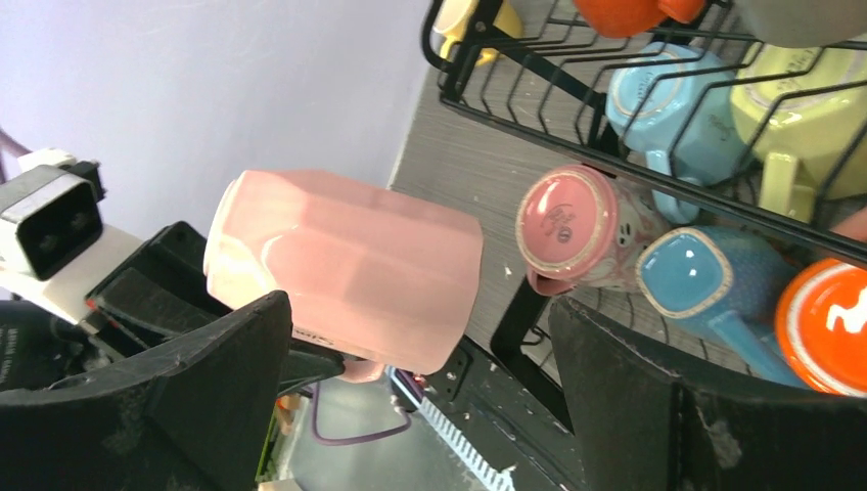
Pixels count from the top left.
Operator: Which side edge of the image is the pink cup near (588, 224) not nearer to than the yellow cup near (450, 26), left or right?
Robot: Left
Operator: If the photo were flipped upside down, which of the yellow cup near (450, 26) or the pale pink mug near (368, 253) would end up nearer the bottom edge?
Robot: The yellow cup
Operator: With the origin at the pink cup near (588, 224) and x increasing to the right in the image, is the pale pink mug's x coordinate positive or negative?
Robot: Negative
Operator: To get the pale pink mug sliding toward the blue cup near (715, 275), which side of it do I hit, left or right, camera view?
Robot: Left
Operator: A curtain drawn across the picture starting from the right side would cover which first, the yellow cup near (450, 26) or the blue cup near (715, 275)?
Robot: The blue cup
Operator: If the true camera distance of the yellow cup near (450, 26) were mistakenly recorded as the distance of the pale pink mug, would the recorded value for the pale pink mug be too low or too high?
Robot: Too high
